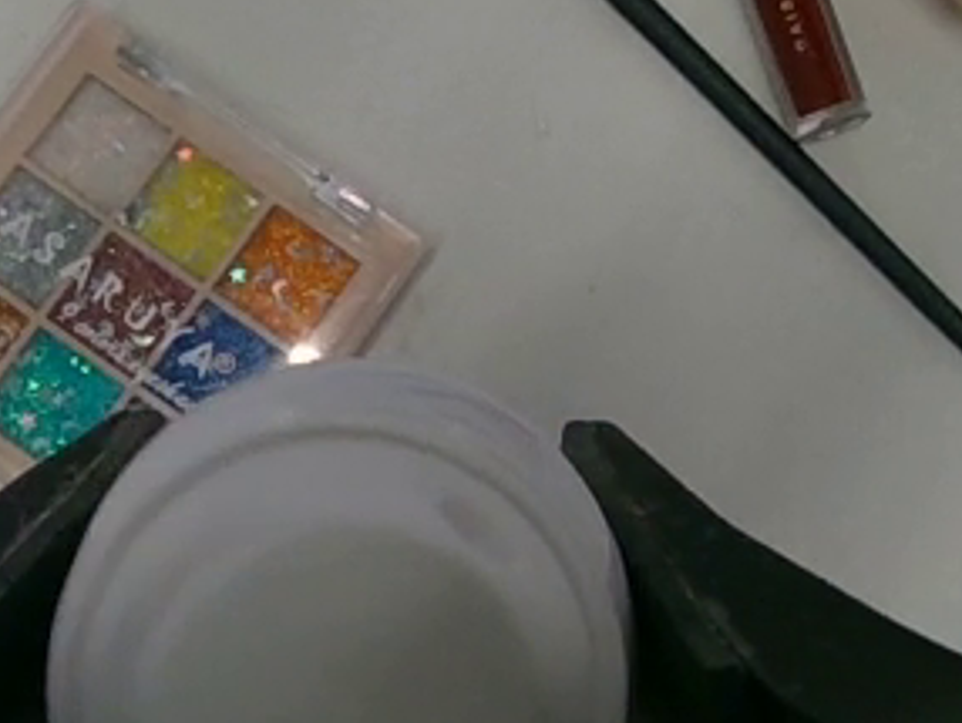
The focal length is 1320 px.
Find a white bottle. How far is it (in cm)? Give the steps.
Position in the image: (341, 654)
Edges: (48, 674), (627, 674)
Size in pixels = 627 - 48 = 579 px
True size ≈ 4.1 cm
Distance from the camera = focal length × true size / size in pixels = 1320 × 4.1 / 579 = 9.3 cm
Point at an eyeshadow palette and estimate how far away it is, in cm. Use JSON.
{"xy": [126, 243], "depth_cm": 21.5}
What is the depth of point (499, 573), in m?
0.089
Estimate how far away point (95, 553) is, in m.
0.094
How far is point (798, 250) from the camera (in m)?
0.220
